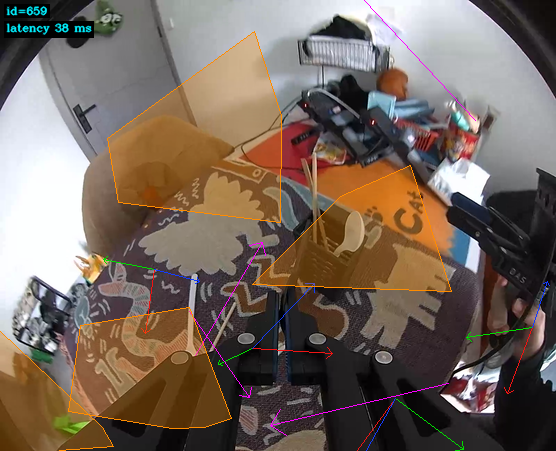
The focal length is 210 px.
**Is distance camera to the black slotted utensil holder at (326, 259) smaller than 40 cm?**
Yes

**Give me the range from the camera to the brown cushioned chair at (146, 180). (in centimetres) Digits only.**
56.0

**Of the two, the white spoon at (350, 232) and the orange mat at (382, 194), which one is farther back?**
orange mat

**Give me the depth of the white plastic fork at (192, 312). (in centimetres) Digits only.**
31.6

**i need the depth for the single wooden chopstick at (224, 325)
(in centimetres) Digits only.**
30.1

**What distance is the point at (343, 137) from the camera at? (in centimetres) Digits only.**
45.6

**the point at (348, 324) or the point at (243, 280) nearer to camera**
point at (348, 324)

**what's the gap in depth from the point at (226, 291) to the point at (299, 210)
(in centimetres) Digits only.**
7.1

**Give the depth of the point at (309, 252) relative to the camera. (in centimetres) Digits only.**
24.7

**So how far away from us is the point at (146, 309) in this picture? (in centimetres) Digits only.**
32.8

